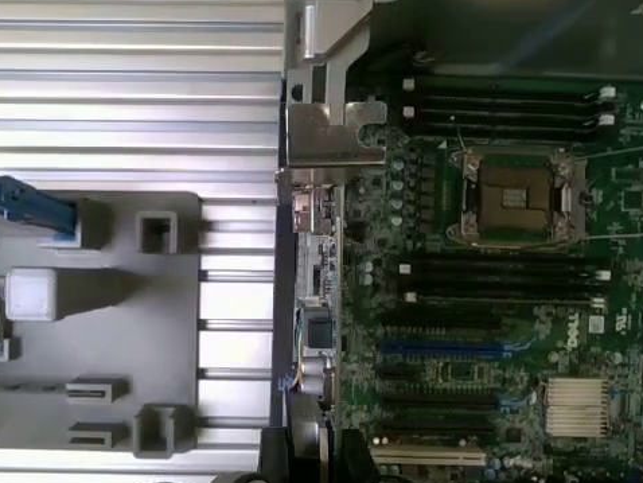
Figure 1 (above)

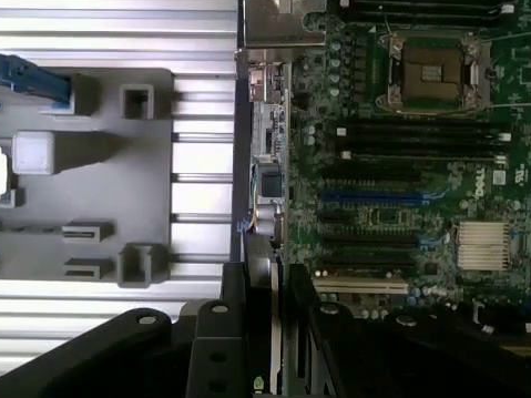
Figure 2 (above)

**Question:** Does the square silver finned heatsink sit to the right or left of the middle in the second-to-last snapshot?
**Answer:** Right

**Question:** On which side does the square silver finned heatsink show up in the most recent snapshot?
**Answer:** Right

